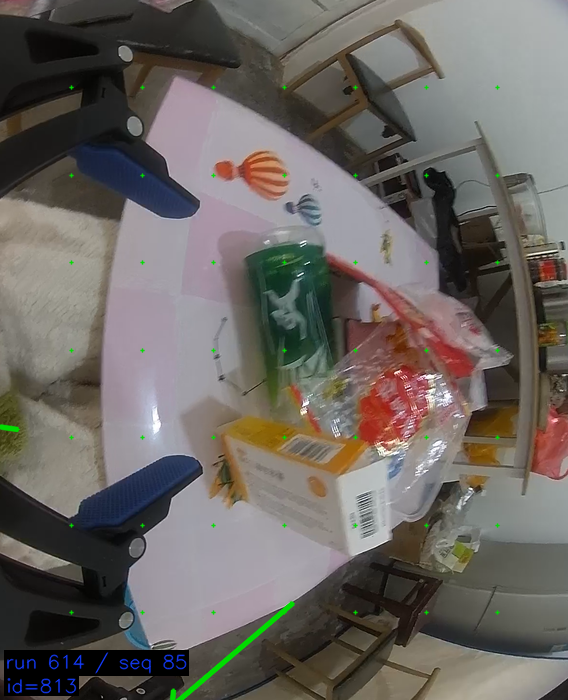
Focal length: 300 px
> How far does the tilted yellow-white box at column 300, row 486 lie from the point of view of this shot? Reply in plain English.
16.9 cm, roughly.
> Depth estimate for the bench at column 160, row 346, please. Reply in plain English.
The depth is 19.5 cm.
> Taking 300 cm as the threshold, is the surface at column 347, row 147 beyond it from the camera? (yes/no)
No
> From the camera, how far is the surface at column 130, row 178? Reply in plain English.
Somewhere near 6.7 cm.
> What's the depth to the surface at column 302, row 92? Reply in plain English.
Close to 109.7 cm.
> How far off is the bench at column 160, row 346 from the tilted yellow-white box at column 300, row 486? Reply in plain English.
Roughly 13.1 cm in a straight line.
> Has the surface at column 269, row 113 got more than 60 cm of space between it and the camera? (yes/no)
Yes
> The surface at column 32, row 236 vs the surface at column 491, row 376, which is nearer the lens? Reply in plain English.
The nearer one is the surface at column 32, row 236.
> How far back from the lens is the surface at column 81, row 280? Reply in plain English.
Depth: 18.0 cm.
